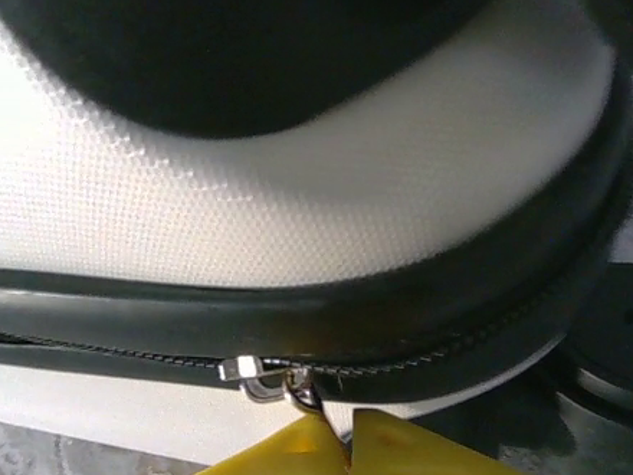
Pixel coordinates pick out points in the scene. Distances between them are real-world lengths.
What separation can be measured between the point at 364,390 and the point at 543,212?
0.038 meters

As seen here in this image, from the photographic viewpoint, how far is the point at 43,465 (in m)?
0.207

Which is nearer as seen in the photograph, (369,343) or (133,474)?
(369,343)

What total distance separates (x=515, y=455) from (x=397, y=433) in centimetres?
10.7

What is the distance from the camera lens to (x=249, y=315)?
7.5 centimetres

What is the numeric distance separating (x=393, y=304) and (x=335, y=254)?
11 mm

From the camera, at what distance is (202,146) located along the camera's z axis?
0.062 metres

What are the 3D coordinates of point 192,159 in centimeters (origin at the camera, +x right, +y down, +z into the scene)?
(-1.4, -0.9, 6.3)

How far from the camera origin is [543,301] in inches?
3.35

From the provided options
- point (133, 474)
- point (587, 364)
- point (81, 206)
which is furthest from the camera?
point (133, 474)

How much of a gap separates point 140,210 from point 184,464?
0.153 m

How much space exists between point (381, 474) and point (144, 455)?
15.5 cm

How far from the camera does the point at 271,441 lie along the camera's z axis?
0.266 feet

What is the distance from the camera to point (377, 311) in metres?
0.073

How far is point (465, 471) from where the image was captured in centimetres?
7.1

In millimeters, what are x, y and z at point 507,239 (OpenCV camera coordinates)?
(26, 0, 75)

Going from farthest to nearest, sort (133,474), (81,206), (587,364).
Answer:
1. (133,474)
2. (587,364)
3. (81,206)

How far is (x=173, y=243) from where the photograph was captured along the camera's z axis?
0.072 meters

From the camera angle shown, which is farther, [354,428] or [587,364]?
[587,364]

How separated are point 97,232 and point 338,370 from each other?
0.039 metres

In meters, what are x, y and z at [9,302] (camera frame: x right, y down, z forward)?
(-0.045, 0.010, 0.085)

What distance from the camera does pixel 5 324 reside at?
89 mm
